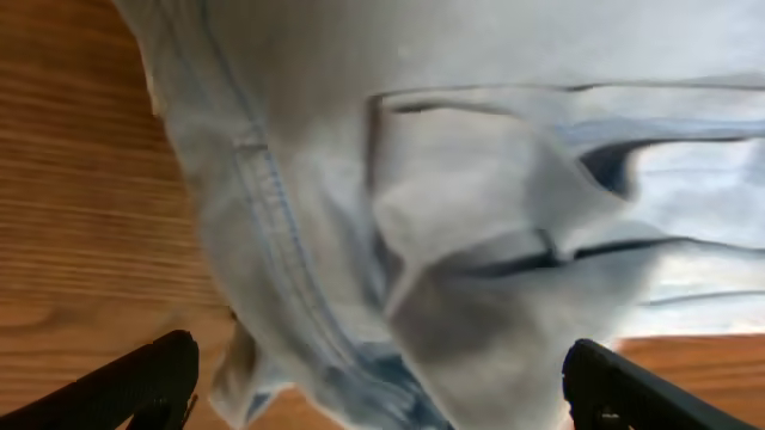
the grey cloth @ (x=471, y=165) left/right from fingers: 0.9 inches to the right.
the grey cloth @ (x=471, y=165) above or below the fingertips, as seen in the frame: Above.
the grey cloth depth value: 3.8 inches.
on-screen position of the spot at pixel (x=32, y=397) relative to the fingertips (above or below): Below.
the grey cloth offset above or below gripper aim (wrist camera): 1.6 inches up.
